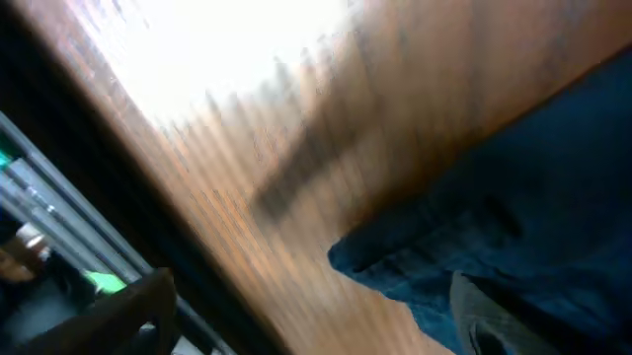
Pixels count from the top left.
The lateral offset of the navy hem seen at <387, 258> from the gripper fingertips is 23 millimeters to the right.
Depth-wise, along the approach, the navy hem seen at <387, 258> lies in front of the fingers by 6 millimeters.
